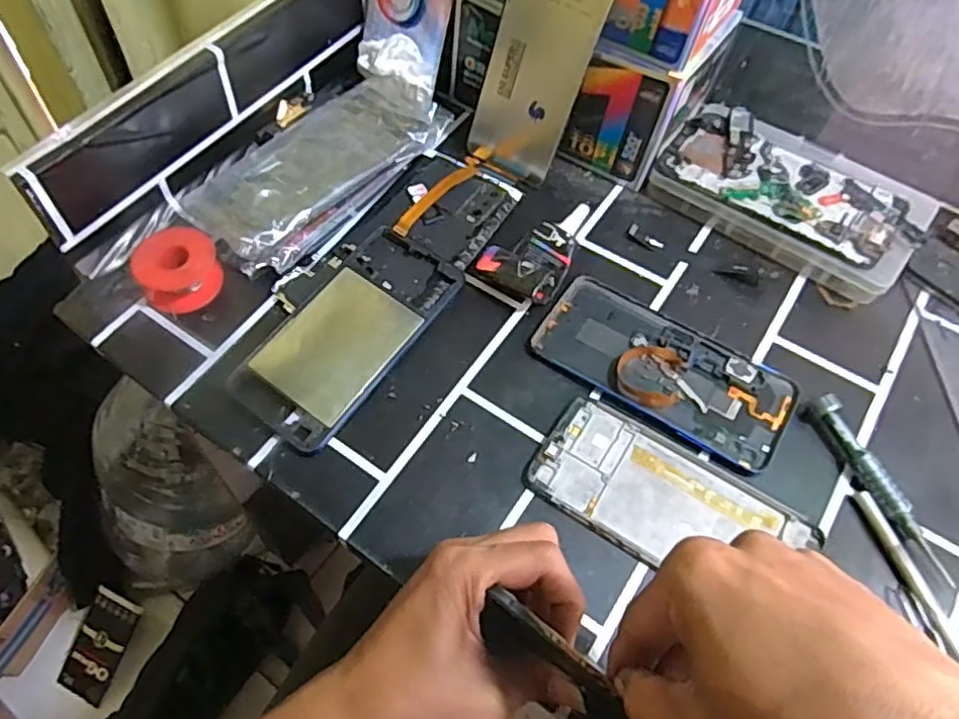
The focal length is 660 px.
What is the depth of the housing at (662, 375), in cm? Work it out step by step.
Edges: (546, 313), (782, 433)
Physical size ≈ 16.8 cm
Size in the image = √((782 - 546)² + (433 - 313)²) = 265 px
Depth = focal length · physical size / size in the image = 660 · 16.8 / 265 = 41.8 cm
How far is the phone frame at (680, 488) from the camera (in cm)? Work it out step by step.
Edges: (570, 407), (818, 549)
Physical size ≈ 16.1 cm
Size in the image = √((818 - 570)² + (549 - 407)²) = 286 px
Depth = focal length · physical size / size in the image = 660 · 16.1 / 286 = 37.2 cm
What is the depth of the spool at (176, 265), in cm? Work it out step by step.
Edges: (128, 270), (223, 270)
Physical size ≈ 6.4 cm
Size in the image = 223 - 128 = 95 px
Depth = focal length · physical size / size in the image = 660 · 6.4 / 95 = 44.5 cm
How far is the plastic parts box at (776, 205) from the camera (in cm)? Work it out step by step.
Edges: (667, 140), (909, 262)
Physical size ≈ 19.5 cm
Size in the image = √((909 - 667)² + (262 - 140)²) = 271 px
Depth = focal length · physical size / size in the image = 660 · 19.5 / 271 = 47.5 cm
